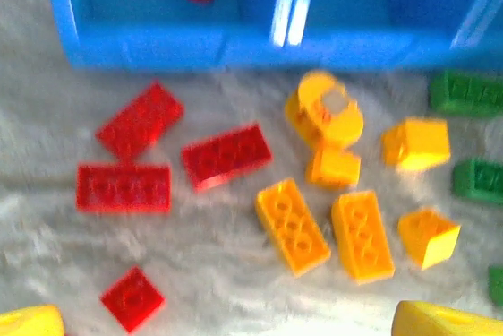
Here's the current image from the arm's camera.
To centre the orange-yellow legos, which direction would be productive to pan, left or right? right
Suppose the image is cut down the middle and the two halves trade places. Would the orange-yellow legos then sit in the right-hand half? no
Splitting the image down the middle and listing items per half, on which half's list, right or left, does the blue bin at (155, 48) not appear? right
